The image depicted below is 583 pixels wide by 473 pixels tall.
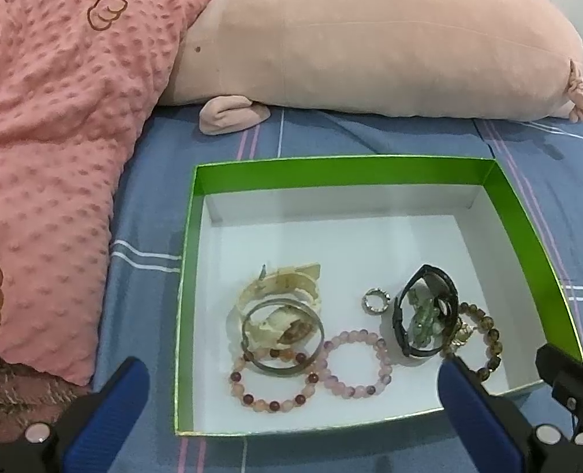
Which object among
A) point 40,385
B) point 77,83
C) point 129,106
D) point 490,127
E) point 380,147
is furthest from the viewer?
point 490,127

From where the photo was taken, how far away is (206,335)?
0.270 meters

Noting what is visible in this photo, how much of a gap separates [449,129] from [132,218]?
40.9 centimetres

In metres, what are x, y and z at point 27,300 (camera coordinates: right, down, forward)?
(-0.186, 0.042, 0.196)

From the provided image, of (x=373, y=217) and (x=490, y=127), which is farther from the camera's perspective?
(x=490, y=127)

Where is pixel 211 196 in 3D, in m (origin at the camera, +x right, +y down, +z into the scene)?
(-0.070, -0.036, 0.307)

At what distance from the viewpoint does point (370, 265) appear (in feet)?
1.014

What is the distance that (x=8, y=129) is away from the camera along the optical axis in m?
0.234

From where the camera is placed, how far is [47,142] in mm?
278

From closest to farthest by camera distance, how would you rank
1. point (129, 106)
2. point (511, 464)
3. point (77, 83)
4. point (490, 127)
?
point (511, 464) → point (77, 83) → point (129, 106) → point (490, 127)

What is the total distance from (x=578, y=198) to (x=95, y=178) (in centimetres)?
59.1

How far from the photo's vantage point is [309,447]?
0.221 m

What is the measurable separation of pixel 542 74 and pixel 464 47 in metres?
0.130

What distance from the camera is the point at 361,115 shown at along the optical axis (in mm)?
436

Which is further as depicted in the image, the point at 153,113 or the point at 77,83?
the point at 153,113

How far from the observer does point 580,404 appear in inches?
3.57

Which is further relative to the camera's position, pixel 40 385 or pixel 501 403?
pixel 40 385

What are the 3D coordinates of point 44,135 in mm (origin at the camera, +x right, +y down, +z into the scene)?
(-234, -101, 269)

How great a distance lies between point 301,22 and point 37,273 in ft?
1.221

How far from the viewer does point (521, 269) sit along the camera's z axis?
0.859ft

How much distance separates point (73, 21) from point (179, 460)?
442 millimetres

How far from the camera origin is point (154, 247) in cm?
32.2

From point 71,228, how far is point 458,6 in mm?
483
